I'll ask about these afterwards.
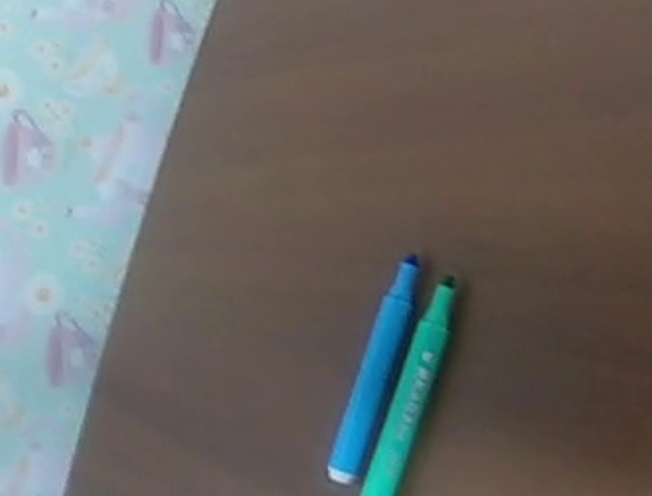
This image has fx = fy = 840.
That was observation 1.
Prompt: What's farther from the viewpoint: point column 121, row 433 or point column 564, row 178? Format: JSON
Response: {"estimate": "point column 121, row 433"}

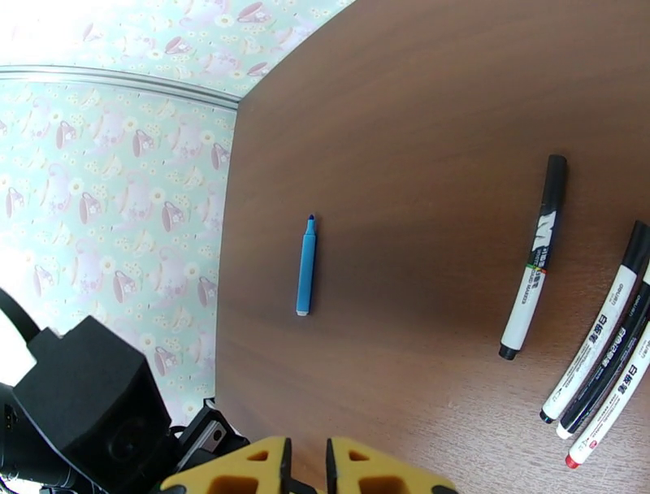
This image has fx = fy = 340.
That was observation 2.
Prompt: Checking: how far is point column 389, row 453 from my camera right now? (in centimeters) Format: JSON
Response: {"estimate_cm": 29.3}

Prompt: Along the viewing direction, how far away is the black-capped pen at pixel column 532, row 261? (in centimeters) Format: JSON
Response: {"estimate_cm": 19.1}

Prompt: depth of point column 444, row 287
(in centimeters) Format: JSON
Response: {"estimate_cm": 26.6}

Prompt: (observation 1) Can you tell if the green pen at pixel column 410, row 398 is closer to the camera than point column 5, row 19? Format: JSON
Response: {"estimate": true}

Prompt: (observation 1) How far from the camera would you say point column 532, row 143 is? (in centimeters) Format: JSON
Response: {"estimate_cm": 40.7}

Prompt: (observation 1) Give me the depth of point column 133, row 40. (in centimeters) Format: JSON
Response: {"estimate_cm": 76.7}

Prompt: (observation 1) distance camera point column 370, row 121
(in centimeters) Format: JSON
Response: {"estimate_cm": 51.1}

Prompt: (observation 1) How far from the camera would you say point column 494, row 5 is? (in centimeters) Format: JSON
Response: {"estimate_cm": 45.9}

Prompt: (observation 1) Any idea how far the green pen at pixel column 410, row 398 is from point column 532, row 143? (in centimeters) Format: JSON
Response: {"estimate_cm": 14.0}

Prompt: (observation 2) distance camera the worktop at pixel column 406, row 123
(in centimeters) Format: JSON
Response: {"estimate_cm": 30.6}

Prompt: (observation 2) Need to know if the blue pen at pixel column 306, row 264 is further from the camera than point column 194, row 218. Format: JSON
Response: {"estimate": false}

